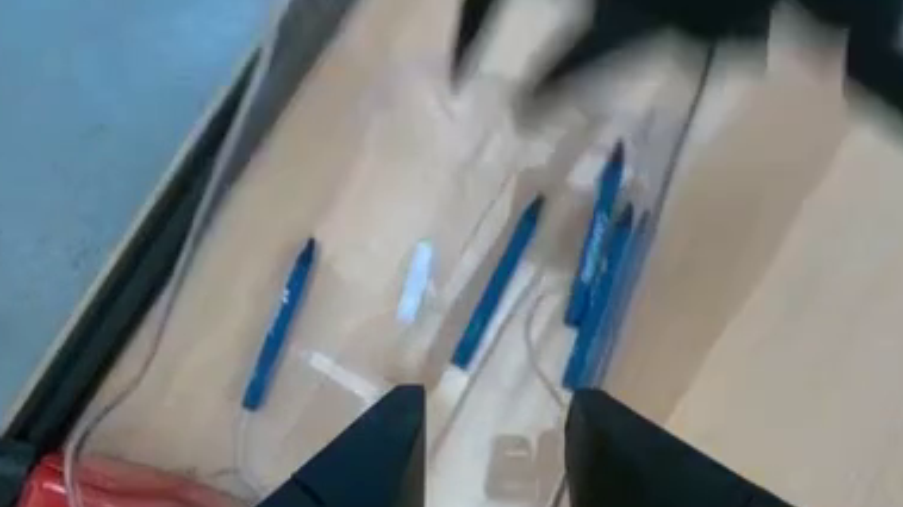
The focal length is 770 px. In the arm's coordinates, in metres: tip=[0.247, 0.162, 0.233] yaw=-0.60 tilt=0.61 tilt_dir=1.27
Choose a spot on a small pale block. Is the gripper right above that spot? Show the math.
Small pale block: pixel (508, 462)
Where the gripper would land: (563, 457)
Error right in the image ≈ -0.024 m
Error up in the image ≈ -0.002 m
Image right, in the arm's axes = (cos(yaw), sin(yaw)) = (cos(-0.60), sin(-0.60)) = (0.825, -0.565)
Image up, in the arm's axes = (-sin(yaw), cos(yaw)) = (0.565, 0.825)
Move = error right · image right + error up · image up = -0.024 · (0.825, -0.565) + (-0.002) · (0.565, 0.825) = (-0.021, 0.012) m
Goal = tip + move = (0.247, 0.162) + (-0.021, 0.012) = (0.226, 0.174) m
Length of the move = √((-0.021)² + 0.012²) = 0.024 m
Lined up (within 0.02 m)? 0.024 ≥ 0.02, so no
